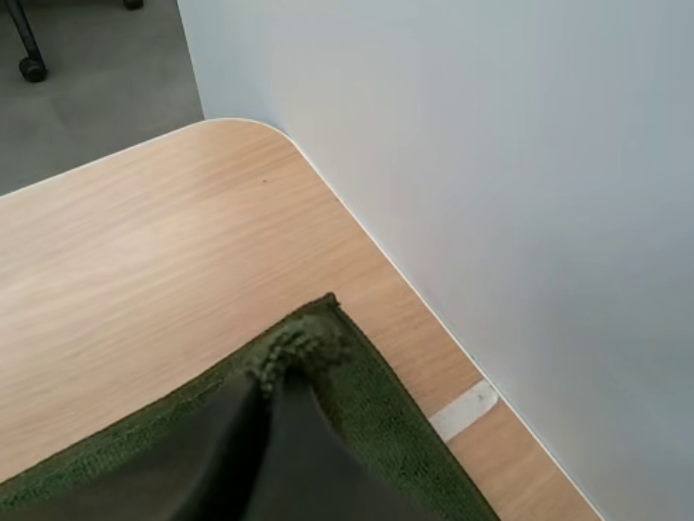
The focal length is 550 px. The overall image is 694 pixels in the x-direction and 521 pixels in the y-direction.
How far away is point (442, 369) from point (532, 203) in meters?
0.104

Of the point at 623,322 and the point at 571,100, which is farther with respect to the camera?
the point at 623,322

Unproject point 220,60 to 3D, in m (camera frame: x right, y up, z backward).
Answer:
(-0.084, 0.134, -0.361)

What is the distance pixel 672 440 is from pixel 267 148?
23.6cm

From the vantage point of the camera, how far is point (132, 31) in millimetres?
1488

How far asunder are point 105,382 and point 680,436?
210 mm

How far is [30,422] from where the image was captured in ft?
0.726

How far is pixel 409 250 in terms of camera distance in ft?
0.821

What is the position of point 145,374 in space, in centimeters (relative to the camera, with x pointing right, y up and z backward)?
(-8.7, -4.9, -23.5)

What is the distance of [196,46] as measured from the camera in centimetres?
39.2

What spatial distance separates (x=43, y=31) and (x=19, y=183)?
0.577 meters

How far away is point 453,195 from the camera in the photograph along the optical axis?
0.645 feet

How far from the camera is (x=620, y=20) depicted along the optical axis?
11.1cm

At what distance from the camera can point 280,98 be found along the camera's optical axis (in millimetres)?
302

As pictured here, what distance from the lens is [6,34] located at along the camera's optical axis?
1468mm

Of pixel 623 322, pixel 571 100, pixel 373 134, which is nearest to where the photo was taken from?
pixel 571 100

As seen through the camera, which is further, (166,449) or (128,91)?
(128,91)

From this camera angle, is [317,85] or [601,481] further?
[317,85]

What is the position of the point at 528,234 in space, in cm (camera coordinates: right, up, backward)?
(5.6, 0.8, -17.1)

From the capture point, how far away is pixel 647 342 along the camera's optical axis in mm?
149

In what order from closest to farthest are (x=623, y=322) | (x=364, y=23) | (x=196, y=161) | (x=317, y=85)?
1. (x=623, y=322)
2. (x=364, y=23)
3. (x=317, y=85)
4. (x=196, y=161)

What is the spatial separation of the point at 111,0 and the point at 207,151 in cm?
156.5

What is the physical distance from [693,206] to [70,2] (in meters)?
1.851
